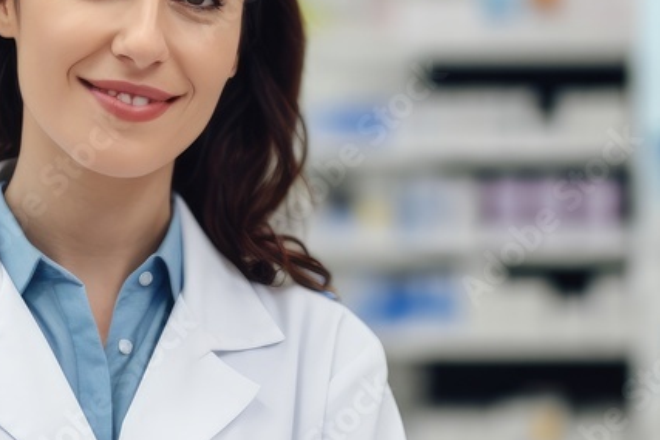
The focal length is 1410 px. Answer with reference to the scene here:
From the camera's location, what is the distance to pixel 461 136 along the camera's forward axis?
538 centimetres

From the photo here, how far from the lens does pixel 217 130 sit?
1955 millimetres

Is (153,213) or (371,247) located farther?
(371,247)

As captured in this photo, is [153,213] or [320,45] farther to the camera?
[320,45]

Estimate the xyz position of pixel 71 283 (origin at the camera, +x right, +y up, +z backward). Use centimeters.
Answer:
(-32, -8, -174)

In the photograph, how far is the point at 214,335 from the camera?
1770 mm

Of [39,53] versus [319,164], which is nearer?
[39,53]

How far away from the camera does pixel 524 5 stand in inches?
215

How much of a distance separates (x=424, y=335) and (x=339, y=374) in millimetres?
3573

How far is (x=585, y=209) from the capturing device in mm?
5416

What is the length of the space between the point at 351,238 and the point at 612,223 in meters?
0.98

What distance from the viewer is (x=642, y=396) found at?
15.9 feet

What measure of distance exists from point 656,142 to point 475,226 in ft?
2.66

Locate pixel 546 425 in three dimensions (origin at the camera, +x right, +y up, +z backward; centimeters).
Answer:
(81, -77, -542)

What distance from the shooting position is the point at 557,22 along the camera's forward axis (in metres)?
5.41

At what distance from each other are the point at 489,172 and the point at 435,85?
0.42m

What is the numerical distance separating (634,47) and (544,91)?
49cm

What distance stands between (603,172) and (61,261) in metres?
3.93

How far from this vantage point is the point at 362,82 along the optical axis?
232 inches

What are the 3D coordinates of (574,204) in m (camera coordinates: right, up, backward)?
(0.91, 0.06, -5.42)

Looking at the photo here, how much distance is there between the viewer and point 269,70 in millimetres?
1943
